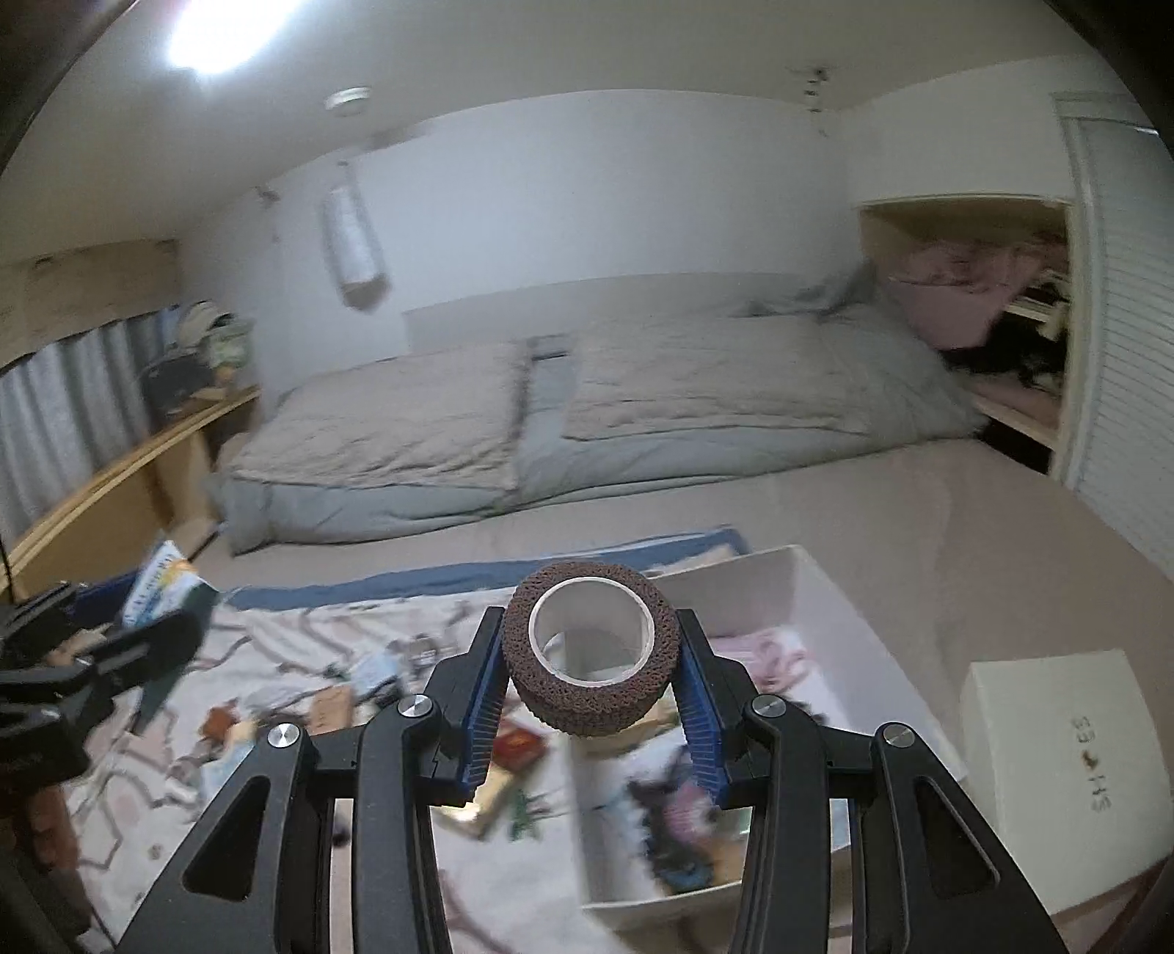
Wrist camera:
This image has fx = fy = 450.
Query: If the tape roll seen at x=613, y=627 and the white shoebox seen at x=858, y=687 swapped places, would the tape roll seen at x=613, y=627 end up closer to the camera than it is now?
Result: No.
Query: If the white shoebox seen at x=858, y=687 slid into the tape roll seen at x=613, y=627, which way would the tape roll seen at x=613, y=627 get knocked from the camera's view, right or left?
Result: Left.
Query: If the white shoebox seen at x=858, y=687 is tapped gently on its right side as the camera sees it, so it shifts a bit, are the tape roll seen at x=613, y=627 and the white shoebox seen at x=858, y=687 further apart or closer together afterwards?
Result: Closer together.
